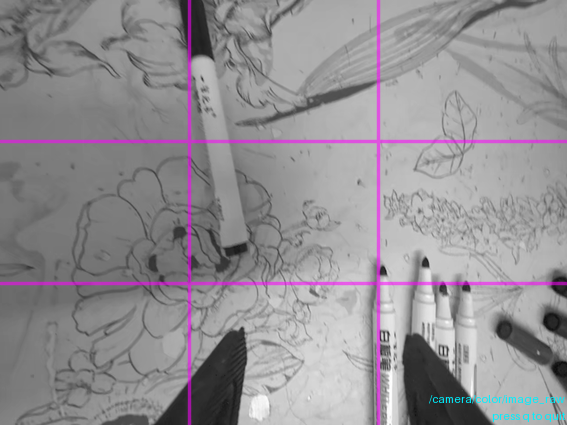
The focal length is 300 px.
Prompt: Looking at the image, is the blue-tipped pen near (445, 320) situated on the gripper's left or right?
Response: Right

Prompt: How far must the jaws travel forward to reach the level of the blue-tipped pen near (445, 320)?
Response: About 65 mm

